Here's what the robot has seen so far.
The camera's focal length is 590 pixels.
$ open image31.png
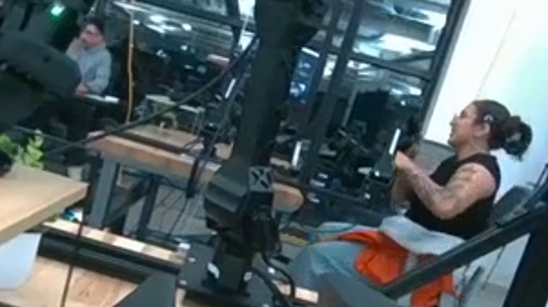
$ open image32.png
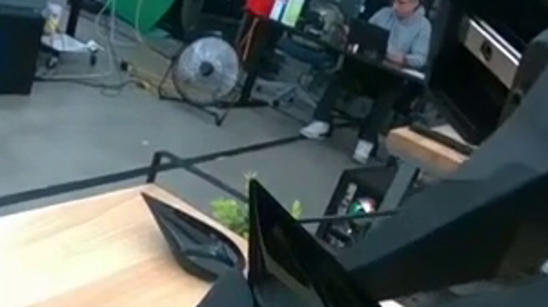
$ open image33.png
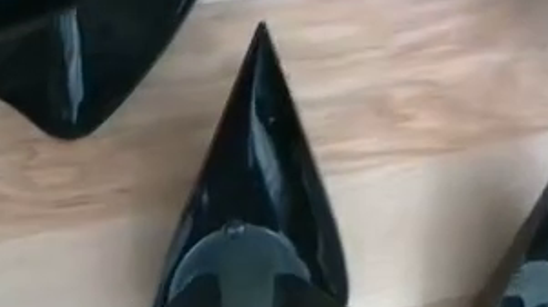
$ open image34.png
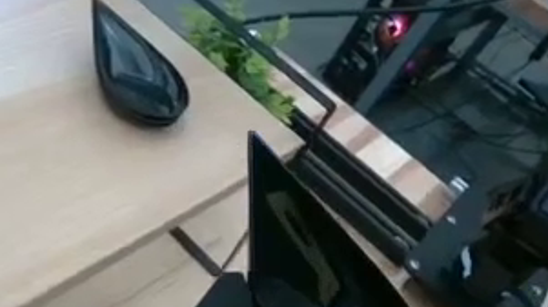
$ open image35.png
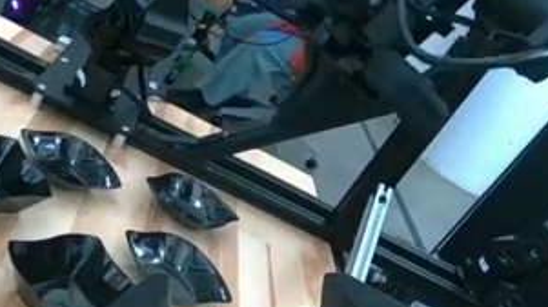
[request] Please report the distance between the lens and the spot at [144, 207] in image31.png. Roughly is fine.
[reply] Approximately 3041 millimeters
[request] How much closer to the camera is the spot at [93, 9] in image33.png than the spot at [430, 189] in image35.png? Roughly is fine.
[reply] 3607 millimeters
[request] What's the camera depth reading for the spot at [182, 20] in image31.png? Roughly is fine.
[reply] Approximately 4132 millimeters
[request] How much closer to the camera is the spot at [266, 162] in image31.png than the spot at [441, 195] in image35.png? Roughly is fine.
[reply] 2987 millimeters
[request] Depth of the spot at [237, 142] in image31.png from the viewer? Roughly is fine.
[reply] Approximately 718 millimeters
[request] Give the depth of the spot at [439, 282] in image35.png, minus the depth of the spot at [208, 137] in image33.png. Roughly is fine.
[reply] 698 millimeters
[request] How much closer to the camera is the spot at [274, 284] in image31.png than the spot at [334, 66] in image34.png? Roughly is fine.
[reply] 1968 millimeters
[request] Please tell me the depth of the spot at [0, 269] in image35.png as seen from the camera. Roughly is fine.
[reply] Approximately 430 millimeters
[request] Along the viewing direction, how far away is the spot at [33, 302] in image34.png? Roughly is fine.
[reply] Approximately 225 millimeters
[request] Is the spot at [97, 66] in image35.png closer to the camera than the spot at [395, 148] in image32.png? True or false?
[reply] True
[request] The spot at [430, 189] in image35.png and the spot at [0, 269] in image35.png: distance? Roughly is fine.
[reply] Approximately 3471 millimeters
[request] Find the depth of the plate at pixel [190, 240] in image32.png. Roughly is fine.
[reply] Approximately 418 millimeters
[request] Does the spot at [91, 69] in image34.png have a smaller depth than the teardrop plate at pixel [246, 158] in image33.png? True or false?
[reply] False
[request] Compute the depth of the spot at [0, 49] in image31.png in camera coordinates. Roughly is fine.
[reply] Approximately 449 millimeters
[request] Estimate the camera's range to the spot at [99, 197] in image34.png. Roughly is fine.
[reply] Approximately 277 millimeters
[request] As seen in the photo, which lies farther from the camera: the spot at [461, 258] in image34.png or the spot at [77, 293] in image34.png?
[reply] The spot at [461, 258] in image34.png
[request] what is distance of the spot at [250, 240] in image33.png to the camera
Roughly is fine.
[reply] Approximately 132 millimeters
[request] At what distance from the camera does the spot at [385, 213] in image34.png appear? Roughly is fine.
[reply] Approximately 628 millimeters
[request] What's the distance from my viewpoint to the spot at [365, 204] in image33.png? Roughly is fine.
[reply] Approximately 156 millimeters
